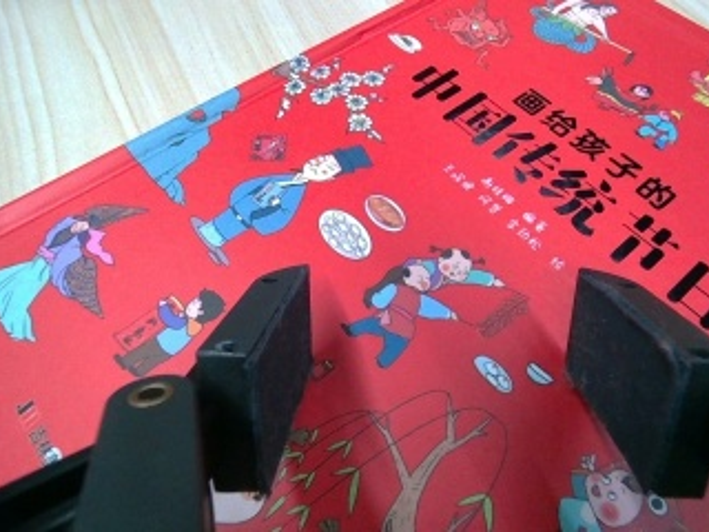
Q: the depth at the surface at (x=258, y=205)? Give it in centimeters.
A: about 13.1cm
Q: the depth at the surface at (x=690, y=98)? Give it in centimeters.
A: about 13.9cm
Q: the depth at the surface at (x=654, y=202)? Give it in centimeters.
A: about 12.2cm
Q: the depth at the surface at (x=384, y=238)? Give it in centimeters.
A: about 12.3cm
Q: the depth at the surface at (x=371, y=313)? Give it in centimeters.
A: about 11.3cm
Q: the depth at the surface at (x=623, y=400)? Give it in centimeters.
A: about 7.2cm
